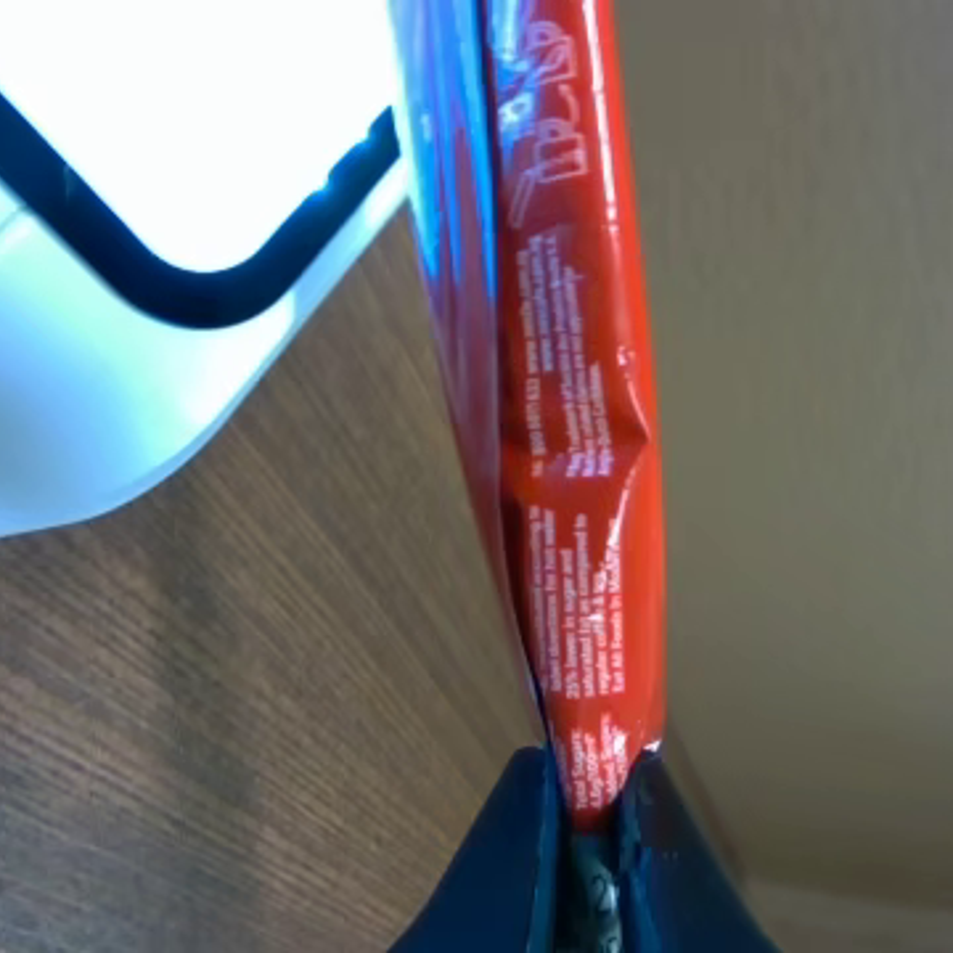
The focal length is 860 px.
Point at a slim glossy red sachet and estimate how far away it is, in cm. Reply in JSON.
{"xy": [512, 131], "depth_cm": 7.5}
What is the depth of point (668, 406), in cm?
31.0
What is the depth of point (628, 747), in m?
0.081
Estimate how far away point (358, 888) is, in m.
0.237
